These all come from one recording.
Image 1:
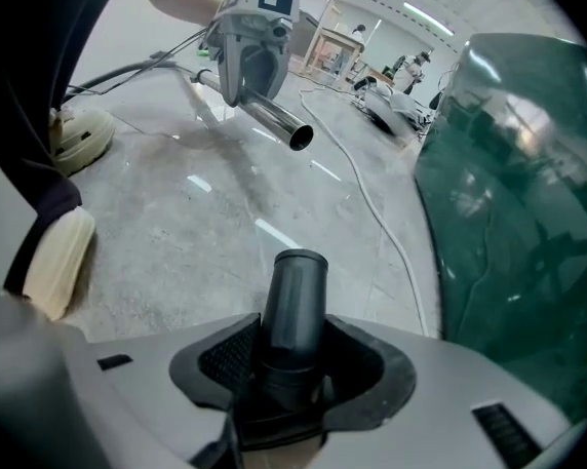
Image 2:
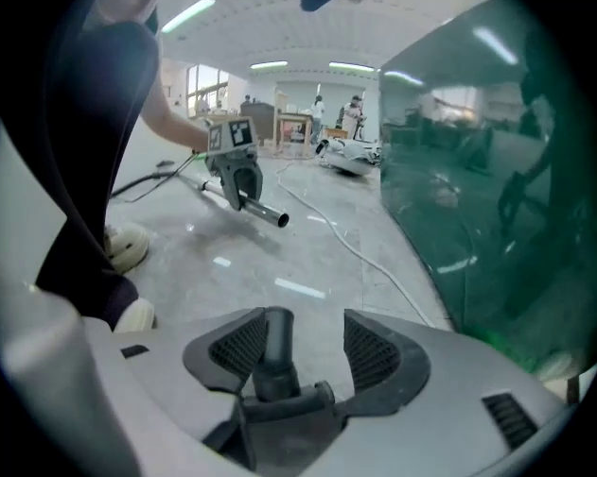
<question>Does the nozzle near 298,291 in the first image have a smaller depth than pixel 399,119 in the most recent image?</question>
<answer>Yes</answer>
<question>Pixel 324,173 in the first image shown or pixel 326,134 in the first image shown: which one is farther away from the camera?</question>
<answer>Pixel 326,134 in the first image shown</answer>
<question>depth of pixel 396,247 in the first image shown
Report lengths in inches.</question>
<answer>9.1in</answer>
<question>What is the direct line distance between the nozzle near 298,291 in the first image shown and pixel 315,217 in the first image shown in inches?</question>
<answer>4.9in</answer>
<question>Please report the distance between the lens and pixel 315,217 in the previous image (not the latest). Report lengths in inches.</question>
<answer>7.8in</answer>
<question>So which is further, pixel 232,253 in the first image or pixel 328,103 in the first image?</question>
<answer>Pixel 328,103 in the first image</answer>
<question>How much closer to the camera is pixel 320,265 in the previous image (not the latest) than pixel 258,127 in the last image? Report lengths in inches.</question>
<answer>77.0in</answer>
